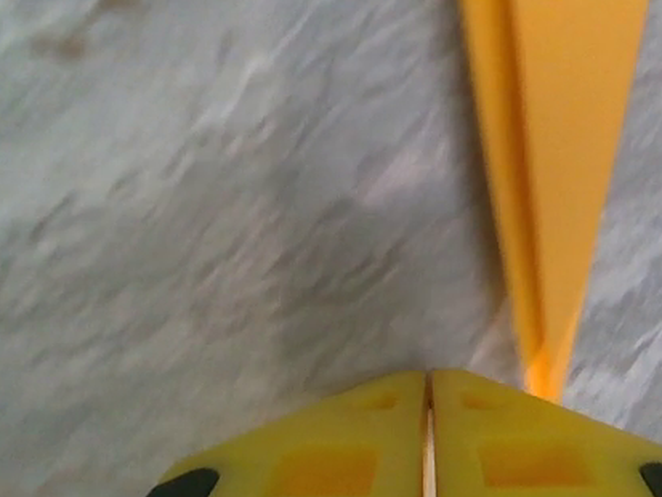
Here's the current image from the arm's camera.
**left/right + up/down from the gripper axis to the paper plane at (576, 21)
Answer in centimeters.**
Go 1.9cm to the right and 5.3cm up.

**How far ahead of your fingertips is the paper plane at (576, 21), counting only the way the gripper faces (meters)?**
0.014m from the fingertips.

